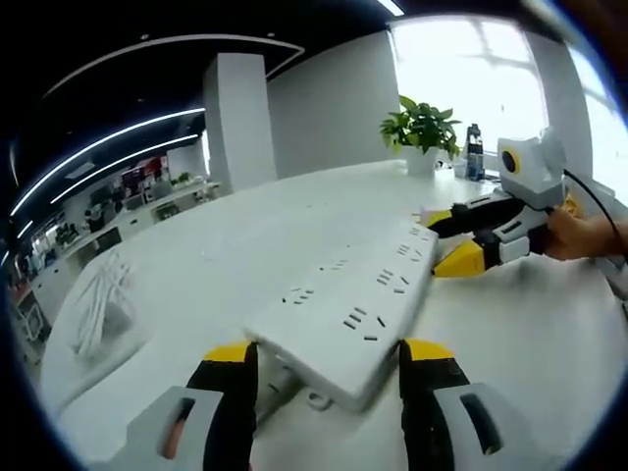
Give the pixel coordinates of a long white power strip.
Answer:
(363,285)

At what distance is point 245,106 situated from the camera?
2.438 meters

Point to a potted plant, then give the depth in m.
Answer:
(422, 128), 0.671 m

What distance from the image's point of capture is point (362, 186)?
591mm

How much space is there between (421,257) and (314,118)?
3201 mm

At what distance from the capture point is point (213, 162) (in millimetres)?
2792

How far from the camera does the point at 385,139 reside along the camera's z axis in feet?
2.958

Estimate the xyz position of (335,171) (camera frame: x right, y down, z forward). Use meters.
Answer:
(0.060, -0.380, 1.004)

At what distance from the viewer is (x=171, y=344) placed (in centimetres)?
13.5

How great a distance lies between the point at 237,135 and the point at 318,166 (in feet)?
4.372

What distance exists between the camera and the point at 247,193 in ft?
2.428

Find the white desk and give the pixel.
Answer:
(530, 333)

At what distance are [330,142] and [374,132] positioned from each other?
2.388 feet

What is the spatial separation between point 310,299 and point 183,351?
12.5cm

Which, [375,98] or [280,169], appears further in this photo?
[280,169]

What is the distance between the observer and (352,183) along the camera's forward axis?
0.656 metres

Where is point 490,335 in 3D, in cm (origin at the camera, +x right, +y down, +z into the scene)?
(12.7, 6.7, 10.9)

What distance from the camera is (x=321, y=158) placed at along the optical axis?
2.971m

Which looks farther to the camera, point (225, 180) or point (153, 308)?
point (225, 180)

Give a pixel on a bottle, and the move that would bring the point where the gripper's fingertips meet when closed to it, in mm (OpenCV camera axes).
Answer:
(474, 152), offset (605, -424, 479)
